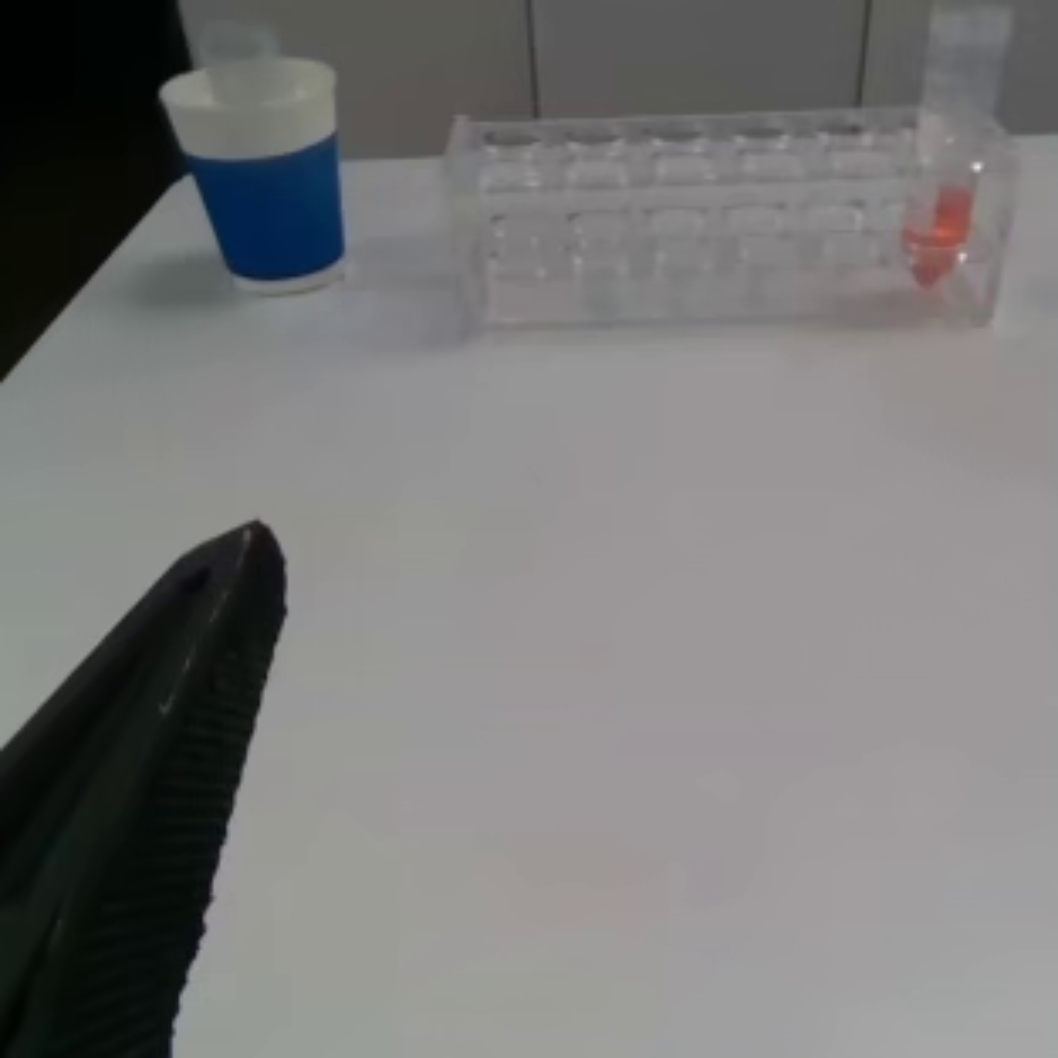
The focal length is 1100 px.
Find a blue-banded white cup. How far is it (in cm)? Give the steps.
Location: (251, 119)
Edges: (196, 180), (334, 171)
Apparent size = √((334 - 196)² + (180 - 171)²) = 138 px
Actual size ≈ 6.2 cm
Distance from the camera = focal length × actual size / apparent size = 1100 × 6.2 / 138 = 49.4 cm
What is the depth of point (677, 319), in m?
0.488
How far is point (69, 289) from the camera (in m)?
2.378
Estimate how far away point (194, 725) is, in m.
0.094
